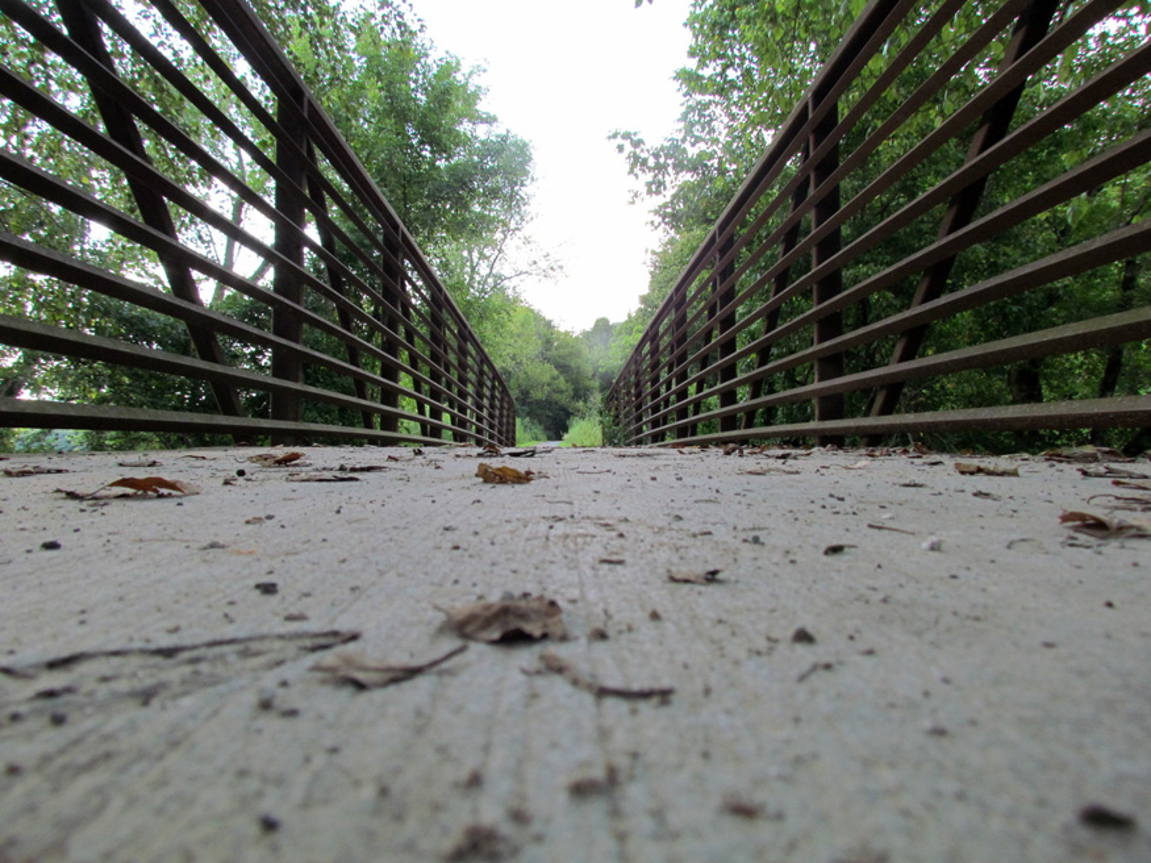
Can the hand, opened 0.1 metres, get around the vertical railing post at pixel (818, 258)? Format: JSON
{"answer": true}

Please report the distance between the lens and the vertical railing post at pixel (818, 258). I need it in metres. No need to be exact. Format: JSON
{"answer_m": 2.3}

